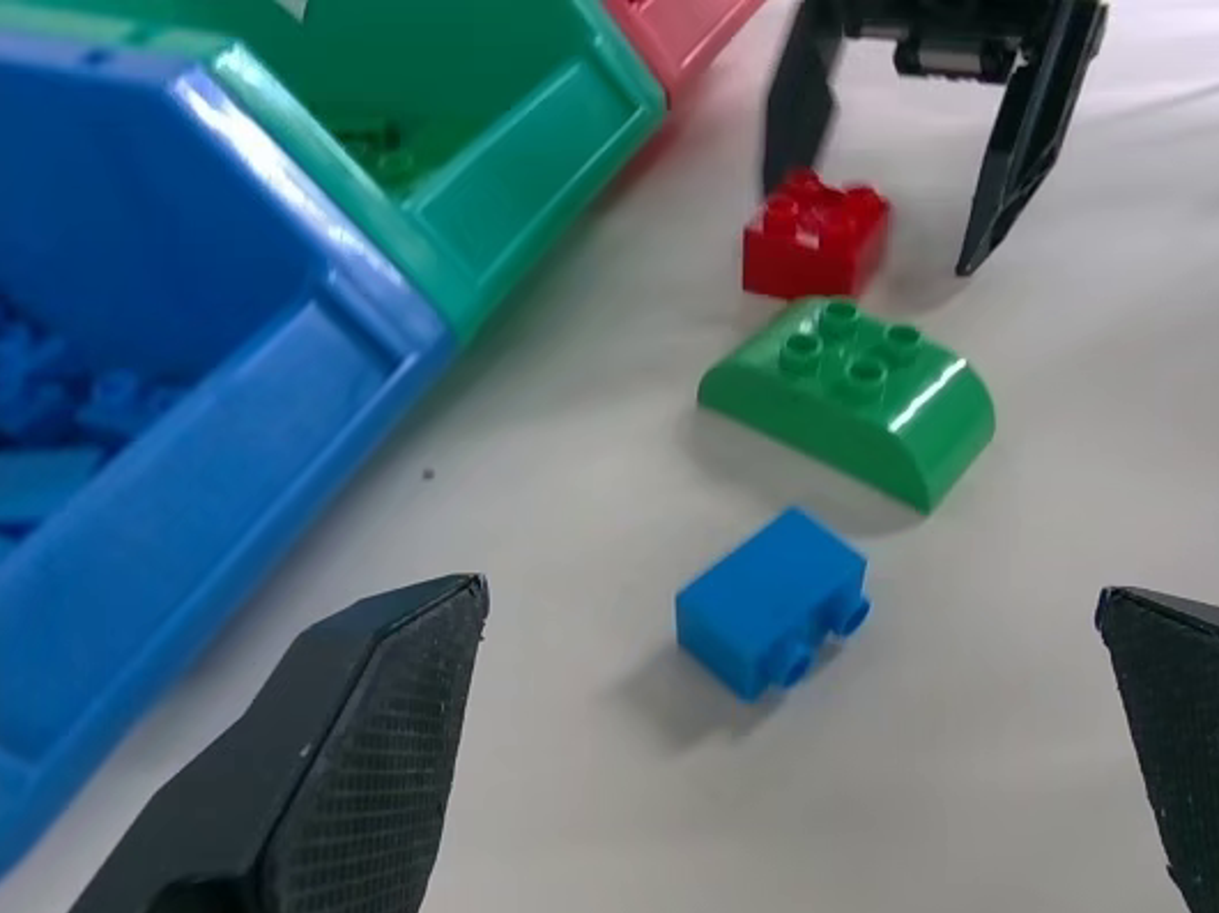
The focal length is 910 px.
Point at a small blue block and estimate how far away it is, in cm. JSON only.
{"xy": [37, 481], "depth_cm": 18.6}
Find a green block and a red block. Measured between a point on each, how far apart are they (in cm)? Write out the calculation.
Green block: at (852, 389), depth: about 19.3 cm
Red block: at (815, 240), depth: about 23.8 cm
Difference in the image plane: about 4.8 cm
Depth difference = 23.8 - 19.3 = 4.5 cm
Total distance = sqrt(difference in the image plane^2 + depth difference^2) = sqrt(4.8^2 + 4.5^2) = 6.6 cm
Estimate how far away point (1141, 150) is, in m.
0.292
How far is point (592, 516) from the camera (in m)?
0.195
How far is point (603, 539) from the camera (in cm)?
19.0
